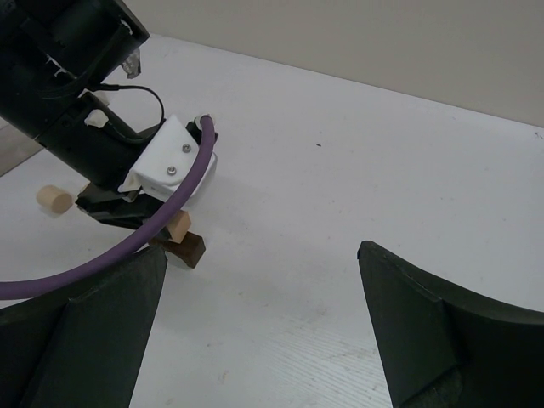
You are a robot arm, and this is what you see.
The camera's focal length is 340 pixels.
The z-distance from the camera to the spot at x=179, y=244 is thirty-eight centimetres.
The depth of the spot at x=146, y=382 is thirty-two centimetres.
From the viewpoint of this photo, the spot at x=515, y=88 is fifty-two centimetres away.
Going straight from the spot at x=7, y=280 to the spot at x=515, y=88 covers seventy-five centimetres.
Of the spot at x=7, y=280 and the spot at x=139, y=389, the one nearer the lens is the spot at x=139, y=389.
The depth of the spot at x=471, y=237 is forty-two centimetres.
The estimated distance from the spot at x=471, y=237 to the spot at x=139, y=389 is forty-two centimetres.
